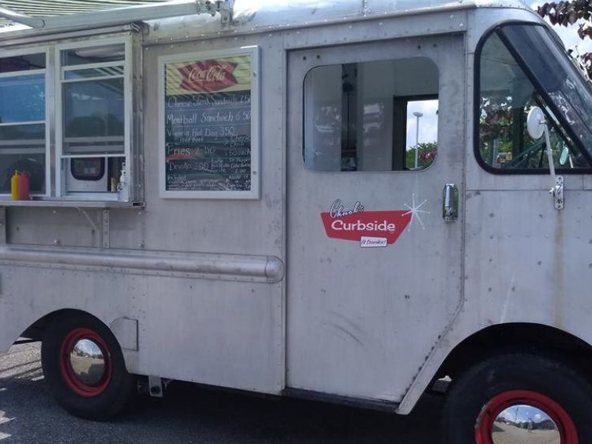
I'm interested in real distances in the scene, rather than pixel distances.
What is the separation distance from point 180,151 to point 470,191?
1883mm

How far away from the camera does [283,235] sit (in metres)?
4.10

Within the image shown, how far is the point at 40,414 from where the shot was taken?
5.16 metres

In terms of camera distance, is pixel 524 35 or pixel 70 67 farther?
pixel 70 67

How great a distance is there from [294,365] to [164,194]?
1.38 metres

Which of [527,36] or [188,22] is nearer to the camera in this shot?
[527,36]

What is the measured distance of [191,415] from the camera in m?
5.14

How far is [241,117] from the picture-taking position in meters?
4.25

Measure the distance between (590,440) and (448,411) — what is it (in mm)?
715

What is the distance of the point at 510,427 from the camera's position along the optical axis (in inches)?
140

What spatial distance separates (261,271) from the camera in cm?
414

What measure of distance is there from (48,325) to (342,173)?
2621 millimetres

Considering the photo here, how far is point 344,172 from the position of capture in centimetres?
395

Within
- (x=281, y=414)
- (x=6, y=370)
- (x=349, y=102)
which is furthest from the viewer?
(x=6, y=370)

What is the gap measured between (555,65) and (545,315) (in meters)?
1.32

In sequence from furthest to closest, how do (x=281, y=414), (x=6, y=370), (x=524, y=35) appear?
(x=6, y=370) > (x=281, y=414) > (x=524, y=35)

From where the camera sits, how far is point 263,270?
4127mm

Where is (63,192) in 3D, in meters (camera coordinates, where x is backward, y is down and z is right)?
(-4.86, -0.21, -1.63)

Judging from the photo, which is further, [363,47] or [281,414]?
[281,414]

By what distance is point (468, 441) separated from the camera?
12.1ft

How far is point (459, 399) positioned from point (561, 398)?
0.52 m

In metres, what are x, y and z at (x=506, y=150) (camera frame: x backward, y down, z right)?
(-3.65, -0.38, 1.12)

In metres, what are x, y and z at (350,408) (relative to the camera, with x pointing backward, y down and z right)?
(-5.27, 1.43, 0.42)
